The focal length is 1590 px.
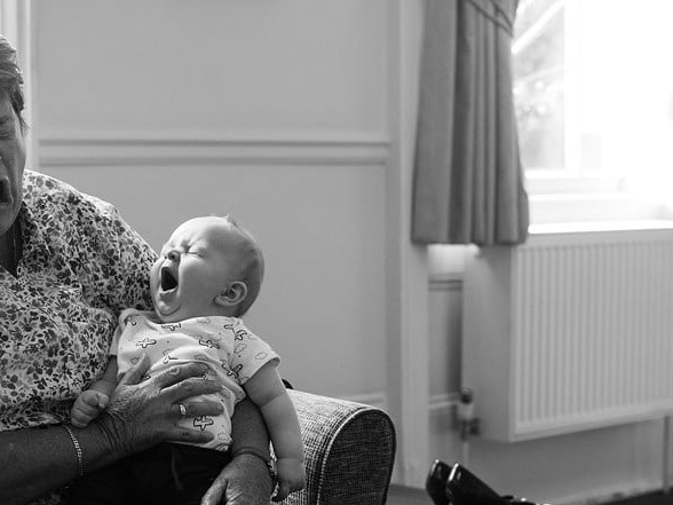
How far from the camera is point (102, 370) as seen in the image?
7.57 feet

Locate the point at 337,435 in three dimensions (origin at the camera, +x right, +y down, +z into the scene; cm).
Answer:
(0, 27, 237)

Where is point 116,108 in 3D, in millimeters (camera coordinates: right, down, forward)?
(-493, -323, 3597)

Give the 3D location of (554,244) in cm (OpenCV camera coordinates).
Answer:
(61, -2, 441)

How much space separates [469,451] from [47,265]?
89.7 inches

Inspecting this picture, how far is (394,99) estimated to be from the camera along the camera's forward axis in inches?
162

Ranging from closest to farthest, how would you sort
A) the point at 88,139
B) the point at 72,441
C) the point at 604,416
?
the point at 72,441
the point at 88,139
the point at 604,416

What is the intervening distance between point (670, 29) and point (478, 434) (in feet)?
4.79

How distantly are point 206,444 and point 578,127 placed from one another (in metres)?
2.97

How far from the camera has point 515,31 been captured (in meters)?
4.78

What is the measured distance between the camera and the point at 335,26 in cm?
403

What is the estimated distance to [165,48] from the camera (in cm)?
369

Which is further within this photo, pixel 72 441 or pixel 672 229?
pixel 672 229

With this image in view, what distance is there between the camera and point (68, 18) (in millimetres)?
3505

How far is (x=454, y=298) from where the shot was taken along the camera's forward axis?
4.40 m

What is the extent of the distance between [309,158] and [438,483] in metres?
1.14

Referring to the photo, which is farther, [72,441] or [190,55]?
[190,55]

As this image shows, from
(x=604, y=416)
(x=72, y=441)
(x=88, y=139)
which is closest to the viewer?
(x=72, y=441)

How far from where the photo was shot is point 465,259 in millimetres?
4382

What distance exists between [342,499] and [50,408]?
459mm

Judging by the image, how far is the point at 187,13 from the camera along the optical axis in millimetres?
3721

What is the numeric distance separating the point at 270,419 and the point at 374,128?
1.91 metres

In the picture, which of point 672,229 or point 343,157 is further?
point 672,229
